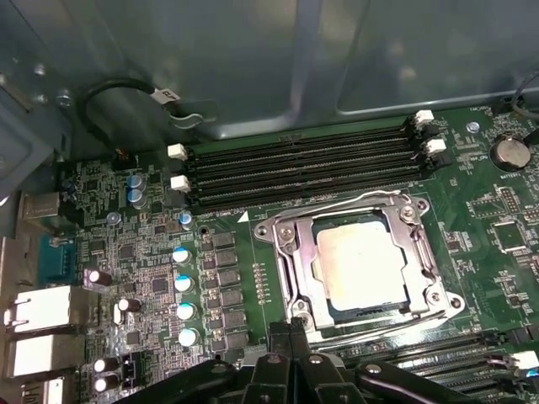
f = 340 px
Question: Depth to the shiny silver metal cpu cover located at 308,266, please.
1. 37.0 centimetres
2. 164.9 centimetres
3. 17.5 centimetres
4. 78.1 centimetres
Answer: 3

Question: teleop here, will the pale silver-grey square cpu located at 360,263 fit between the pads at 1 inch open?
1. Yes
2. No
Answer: 2

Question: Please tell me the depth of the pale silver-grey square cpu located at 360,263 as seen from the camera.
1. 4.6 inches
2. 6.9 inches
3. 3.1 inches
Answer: 2

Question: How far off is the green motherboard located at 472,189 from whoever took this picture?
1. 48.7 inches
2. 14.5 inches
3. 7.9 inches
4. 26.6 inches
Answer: 3

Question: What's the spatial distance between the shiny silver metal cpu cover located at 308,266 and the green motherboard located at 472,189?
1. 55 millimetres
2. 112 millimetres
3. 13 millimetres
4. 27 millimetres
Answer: 2

